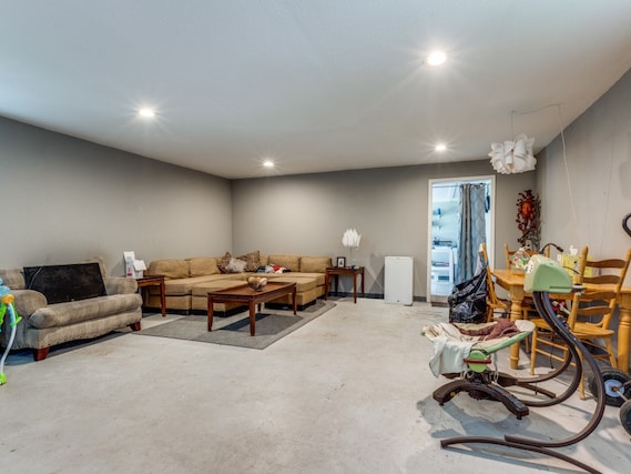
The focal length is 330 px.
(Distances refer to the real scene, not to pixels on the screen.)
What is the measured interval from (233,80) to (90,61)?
102 centimetres

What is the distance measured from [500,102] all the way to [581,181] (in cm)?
119

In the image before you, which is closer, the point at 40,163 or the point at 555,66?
the point at 555,66

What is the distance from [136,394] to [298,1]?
2.77 metres

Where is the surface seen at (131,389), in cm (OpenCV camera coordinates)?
(-138, 114, 245)

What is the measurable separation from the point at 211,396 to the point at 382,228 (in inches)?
171

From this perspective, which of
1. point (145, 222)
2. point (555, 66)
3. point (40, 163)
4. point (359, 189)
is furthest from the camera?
point (359, 189)

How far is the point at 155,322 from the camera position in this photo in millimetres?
4422

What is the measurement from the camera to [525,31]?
6.62 feet

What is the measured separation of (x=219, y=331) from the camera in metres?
3.92

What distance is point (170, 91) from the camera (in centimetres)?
290

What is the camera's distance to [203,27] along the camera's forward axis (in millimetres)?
2013

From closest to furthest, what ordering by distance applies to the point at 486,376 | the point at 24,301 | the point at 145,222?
1. the point at 486,376
2. the point at 24,301
3. the point at 145,222

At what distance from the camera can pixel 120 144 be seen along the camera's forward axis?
4550 mm

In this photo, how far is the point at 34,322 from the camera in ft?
9.92

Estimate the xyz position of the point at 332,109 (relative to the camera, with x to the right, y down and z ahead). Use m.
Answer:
(0.17, -1.29, 3.29)

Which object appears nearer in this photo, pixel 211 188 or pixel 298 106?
pixel 298 106

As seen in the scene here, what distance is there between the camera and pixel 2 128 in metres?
3.50

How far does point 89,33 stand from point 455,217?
6.44 meters

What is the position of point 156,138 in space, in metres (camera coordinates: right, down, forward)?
(-2.06, -1.28, 4.24)

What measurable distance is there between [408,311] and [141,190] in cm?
455

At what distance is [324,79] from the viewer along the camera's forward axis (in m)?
2.65
